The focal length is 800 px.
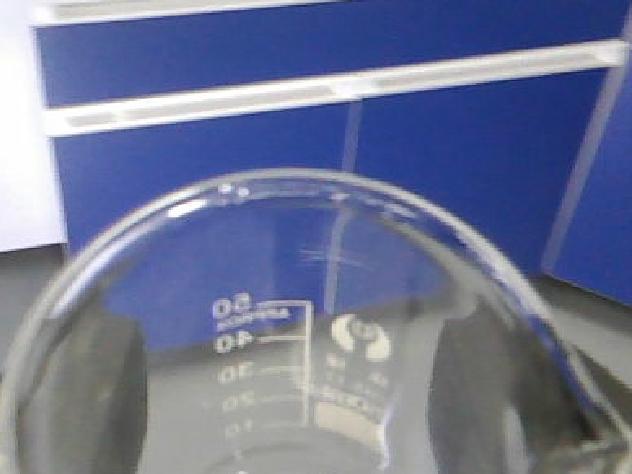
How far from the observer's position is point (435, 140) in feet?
3.772

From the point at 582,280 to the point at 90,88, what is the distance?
36.34 inches

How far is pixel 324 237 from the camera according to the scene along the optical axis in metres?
0.116

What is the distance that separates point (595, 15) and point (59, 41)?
27.32 inches

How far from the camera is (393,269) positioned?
115 millimetres

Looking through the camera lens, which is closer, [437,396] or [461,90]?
[437,396]

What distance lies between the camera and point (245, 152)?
1062mm

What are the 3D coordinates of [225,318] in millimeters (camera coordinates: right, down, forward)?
(-13, 12, 118)

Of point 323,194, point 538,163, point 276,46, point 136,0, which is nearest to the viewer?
point 323,194

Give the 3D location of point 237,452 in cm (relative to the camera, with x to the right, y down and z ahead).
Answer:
(-1.2, 3.1, 12.2)

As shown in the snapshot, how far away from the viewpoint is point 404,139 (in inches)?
44.43

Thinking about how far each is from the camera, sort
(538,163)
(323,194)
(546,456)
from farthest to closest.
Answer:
(538,163)
(323,194)
(546,456)

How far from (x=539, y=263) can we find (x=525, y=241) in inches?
2.92

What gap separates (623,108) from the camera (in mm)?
1197

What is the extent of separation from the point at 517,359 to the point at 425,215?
0.075 feet

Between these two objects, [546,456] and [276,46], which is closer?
[546,456]

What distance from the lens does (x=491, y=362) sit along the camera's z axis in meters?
0.105

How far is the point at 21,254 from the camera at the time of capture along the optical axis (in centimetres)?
148.4

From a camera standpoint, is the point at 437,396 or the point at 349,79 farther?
the point at 349,79

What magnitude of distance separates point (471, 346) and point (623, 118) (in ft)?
3.925

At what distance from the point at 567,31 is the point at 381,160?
0.997 feet

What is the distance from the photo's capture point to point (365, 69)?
1.026 meters

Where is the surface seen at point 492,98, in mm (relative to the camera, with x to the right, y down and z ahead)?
(247, -194, 1126)
